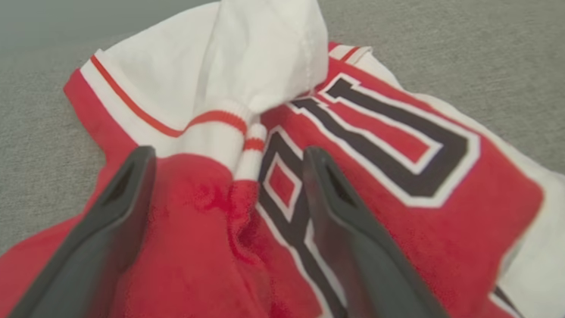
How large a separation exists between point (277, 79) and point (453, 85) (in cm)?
9.4

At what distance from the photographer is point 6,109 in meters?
0.192

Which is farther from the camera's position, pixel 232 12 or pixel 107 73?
pixel 107 73

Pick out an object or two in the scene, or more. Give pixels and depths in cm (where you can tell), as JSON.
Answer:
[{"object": "jersey", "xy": [378, 179]}, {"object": "peak", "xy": [268, 27], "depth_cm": 13.5}]

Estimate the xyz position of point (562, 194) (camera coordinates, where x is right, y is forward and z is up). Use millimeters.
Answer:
(94, 142, -12)

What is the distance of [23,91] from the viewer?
7.97 inches

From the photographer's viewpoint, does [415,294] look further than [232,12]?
No

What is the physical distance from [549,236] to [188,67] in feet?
0.496

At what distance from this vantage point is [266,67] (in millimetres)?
127

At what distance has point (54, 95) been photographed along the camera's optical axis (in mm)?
196

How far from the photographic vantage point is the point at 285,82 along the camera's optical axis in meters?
0.127

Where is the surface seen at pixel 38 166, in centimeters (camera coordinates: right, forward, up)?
(-11.8, 16.4, -0.4)

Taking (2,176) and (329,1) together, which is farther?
(329,1)

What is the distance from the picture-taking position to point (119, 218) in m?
0.076

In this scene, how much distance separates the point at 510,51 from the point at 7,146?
25.6 centimetres

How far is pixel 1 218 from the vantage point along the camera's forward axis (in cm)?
14.7

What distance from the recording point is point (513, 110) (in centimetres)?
16.8

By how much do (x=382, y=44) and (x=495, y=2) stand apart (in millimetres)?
75
